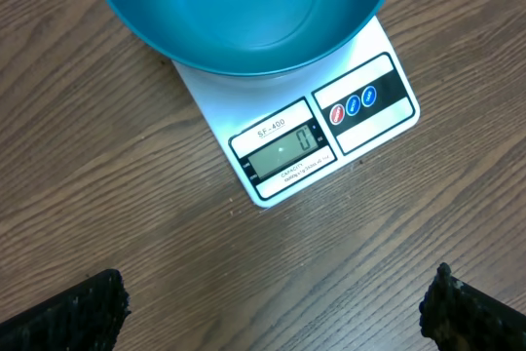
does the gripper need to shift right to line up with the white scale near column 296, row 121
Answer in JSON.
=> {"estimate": true}
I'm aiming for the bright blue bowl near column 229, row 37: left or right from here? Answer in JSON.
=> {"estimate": "left"}
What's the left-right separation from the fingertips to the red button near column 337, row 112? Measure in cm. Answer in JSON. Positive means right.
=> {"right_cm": 4.3}
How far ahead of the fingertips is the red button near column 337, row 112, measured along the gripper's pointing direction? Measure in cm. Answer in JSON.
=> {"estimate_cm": 17.0}
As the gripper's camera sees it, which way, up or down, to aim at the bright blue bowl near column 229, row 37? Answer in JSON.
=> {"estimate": "up"}
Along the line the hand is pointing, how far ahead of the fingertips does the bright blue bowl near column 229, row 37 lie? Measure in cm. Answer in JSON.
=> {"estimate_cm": 17.1}
